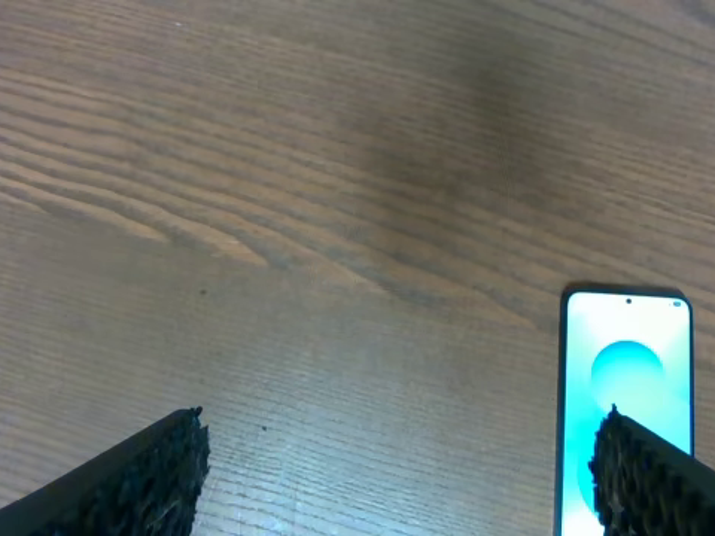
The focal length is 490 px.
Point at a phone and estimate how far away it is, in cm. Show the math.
Pixel: (624, 322)
Endpoints: (557, 408), (693, 412)
Size in the image = sqrt((693 - 557)**2 + (412 - 408)**2) = 136 px
Actual size ~ 7.9 cm
Distance from the camera = focal length * actual size / size in the image = 490 * 7.9 / 136 = 28.5 cm
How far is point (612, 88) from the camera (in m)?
0.312
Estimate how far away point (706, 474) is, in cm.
7.0
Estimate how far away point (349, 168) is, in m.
0.299
